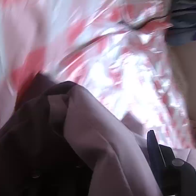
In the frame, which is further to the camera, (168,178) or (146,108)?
(146,108)

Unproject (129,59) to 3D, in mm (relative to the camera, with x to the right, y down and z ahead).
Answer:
(90, -116, 419)

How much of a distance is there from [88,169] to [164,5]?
71.1cm

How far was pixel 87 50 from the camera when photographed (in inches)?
10.07

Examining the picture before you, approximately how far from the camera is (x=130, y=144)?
7.6 cm

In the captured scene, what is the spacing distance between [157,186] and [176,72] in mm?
989

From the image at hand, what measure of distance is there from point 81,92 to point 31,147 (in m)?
0.05

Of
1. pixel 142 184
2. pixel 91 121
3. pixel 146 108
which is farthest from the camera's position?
pixel 146 108

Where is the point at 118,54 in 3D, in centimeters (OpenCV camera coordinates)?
(5.0, -11.0, 36.4)

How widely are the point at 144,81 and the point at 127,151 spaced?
1.447ft

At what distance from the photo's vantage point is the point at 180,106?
2.692ft

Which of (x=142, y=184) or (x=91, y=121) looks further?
(x=91, y=121)

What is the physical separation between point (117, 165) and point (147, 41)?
0.55 m

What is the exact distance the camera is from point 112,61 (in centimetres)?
33.8

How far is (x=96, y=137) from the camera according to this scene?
0.07m

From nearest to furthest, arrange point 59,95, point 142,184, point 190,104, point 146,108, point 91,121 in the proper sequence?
point 142,184 → point 91,121 → point 59,95 → point 146,108 → point 190,104

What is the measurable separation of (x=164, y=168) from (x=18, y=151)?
0.306ft

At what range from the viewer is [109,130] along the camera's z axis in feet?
0.26

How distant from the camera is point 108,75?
31.7cm

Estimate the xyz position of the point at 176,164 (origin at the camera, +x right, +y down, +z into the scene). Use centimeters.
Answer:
(4.1, 3.7, 6.7)

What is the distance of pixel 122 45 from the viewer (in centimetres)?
38.7

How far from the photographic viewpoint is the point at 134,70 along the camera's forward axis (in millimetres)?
432

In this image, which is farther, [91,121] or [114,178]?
[91,121]
